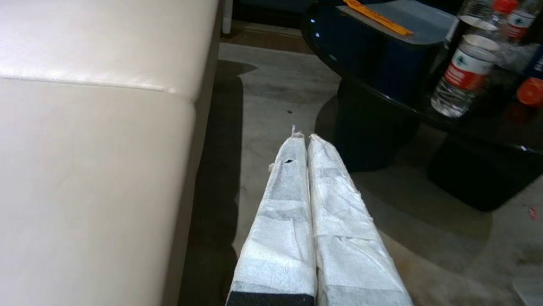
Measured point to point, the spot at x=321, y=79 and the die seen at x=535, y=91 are 102.3 cm apart.
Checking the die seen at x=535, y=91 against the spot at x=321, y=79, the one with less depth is the die seen at x=535, y=91.
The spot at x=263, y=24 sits 213.0 cm from the camera.
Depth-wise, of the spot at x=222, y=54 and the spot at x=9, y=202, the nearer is the spot at x=9, y=202.
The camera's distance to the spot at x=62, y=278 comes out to 30.8 cm.
